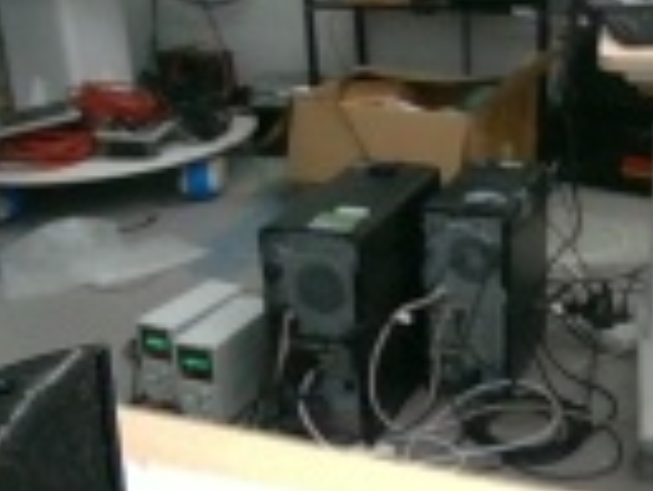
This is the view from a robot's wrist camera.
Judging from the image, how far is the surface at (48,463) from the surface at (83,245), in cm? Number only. 286.7
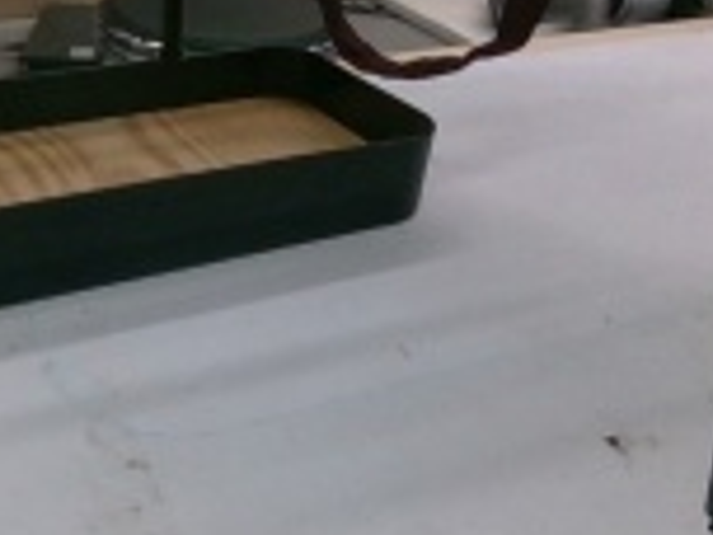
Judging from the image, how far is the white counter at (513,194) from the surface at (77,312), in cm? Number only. 17.4
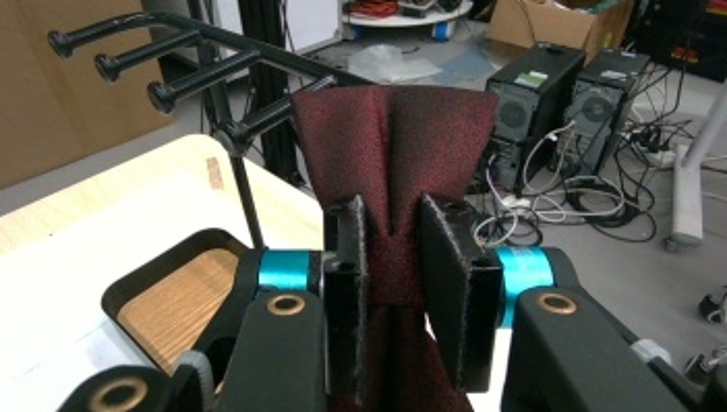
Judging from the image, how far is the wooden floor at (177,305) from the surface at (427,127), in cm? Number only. 26.5
